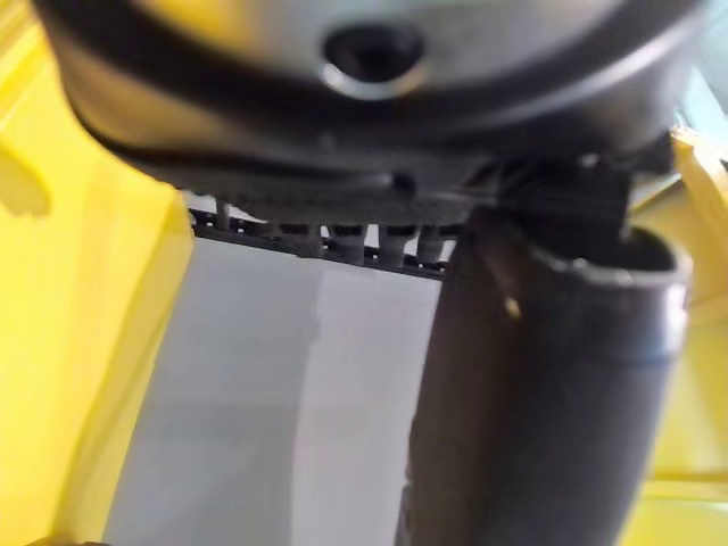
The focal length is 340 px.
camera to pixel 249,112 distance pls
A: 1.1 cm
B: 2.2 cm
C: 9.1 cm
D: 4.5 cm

D: 4.5 cm

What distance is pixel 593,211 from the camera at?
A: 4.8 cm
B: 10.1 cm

A: 4.8 cm

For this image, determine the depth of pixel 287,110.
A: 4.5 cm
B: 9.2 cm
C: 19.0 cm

A: 4.5 cm

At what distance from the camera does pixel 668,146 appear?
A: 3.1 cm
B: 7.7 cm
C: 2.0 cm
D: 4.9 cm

D: 4.9 cm

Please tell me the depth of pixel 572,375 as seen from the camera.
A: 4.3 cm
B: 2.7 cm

A: 4.3 cm

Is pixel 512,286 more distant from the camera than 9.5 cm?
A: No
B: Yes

A: No

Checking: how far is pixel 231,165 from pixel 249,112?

1.1 cm.

